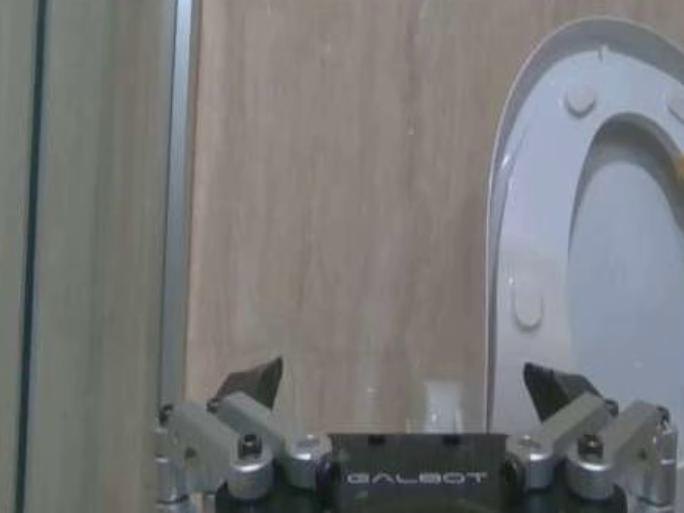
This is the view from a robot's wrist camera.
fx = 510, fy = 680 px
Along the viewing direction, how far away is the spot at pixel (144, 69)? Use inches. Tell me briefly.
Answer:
The depth is 28.5 inches.
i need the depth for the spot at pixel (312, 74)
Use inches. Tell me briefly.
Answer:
32.2 inches or so.
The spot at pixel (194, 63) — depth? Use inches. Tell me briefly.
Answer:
31.2 inches.
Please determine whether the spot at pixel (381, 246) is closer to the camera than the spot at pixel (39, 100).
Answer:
no
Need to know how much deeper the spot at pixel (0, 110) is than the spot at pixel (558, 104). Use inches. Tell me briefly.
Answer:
Roughly 7.4 inches.
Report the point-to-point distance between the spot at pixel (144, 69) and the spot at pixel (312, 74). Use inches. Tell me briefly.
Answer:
Estimated: 9.7 inches.
